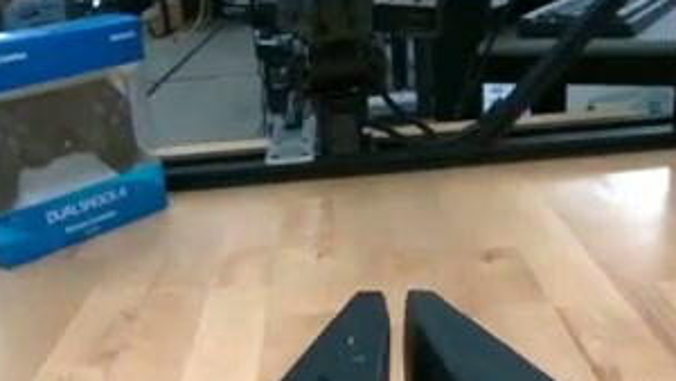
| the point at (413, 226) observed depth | 61.2 cm. |
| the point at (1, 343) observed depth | 48.3 cm. |
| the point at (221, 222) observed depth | 66.0 cm. |
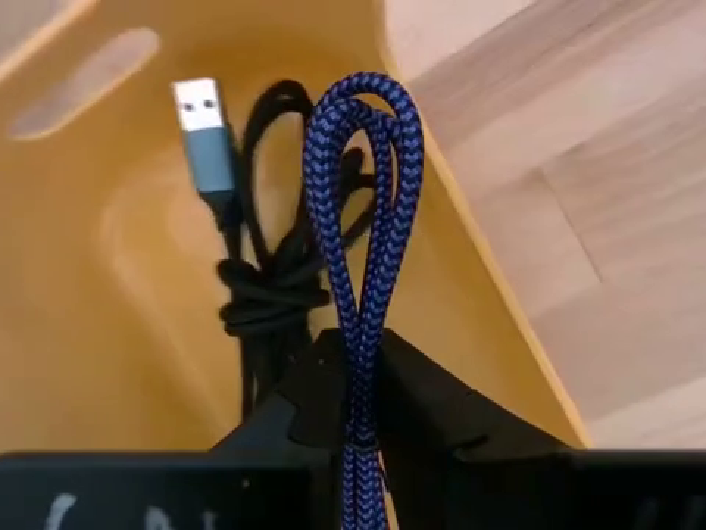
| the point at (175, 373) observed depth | 19.4 cm. |
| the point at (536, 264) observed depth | 18.3 cm. |
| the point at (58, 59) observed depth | 9.9 cm. |
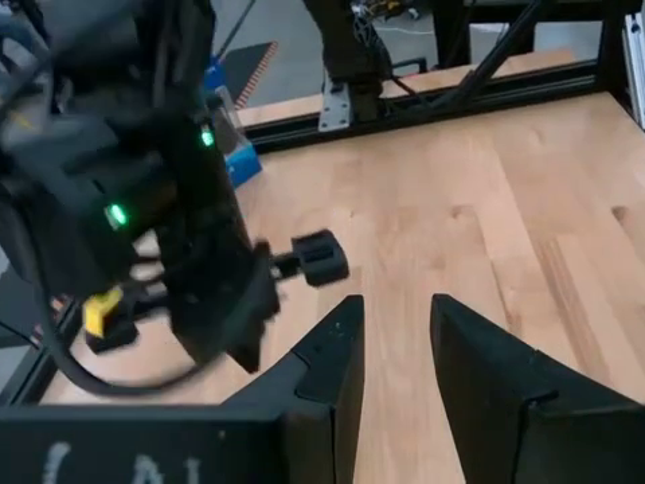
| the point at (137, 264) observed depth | 20.4 cm. |
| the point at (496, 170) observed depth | 54.8 cm. |
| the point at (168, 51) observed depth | 21.8 cm. |
